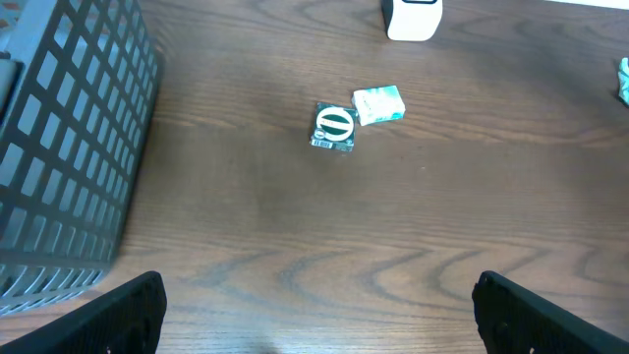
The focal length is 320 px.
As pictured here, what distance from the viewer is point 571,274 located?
0.474 m

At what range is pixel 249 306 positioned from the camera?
15.83 inches

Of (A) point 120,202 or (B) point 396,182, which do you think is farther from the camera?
(B) point 396,182

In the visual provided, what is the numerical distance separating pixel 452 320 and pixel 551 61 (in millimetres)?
537

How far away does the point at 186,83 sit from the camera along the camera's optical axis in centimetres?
49.5

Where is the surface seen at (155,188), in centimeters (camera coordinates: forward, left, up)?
(43.5, 22.1, -1.4)

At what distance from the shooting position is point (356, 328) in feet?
1.345

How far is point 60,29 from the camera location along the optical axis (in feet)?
0.757

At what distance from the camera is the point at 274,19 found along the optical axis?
56.1cm

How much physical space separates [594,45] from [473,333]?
64.0 cm

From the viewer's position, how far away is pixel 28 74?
20.4cm

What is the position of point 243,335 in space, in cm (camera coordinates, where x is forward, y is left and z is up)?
(39.0, 9.1, -19.4)

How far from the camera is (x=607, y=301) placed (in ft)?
1.536

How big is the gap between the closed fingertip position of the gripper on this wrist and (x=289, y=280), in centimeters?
34.1

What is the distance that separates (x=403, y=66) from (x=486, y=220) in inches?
11.60

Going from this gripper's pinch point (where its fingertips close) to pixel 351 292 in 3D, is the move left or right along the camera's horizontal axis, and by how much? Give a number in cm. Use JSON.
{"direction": "right", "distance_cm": 4.6}

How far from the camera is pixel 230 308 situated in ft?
1.307

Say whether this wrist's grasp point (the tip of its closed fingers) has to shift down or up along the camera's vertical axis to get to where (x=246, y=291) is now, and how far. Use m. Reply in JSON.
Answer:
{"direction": "down", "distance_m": 0.112}

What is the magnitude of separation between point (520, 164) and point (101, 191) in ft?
1.959

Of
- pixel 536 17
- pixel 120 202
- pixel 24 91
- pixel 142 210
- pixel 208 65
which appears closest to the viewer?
pixel 24 91

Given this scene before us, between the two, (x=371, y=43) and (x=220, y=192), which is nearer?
(x=220, y=192)

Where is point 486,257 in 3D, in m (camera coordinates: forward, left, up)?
(0.466, -0.249, -0.117)

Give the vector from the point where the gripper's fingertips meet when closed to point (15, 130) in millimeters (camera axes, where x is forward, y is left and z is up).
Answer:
(104, 190, 64)

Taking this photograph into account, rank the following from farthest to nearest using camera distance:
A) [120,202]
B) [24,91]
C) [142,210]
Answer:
[142,210] → [120,202] → [24,91]

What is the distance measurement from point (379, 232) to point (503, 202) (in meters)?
0.213

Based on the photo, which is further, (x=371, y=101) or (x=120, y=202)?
(x=371, y=101)

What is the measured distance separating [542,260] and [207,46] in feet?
2.040
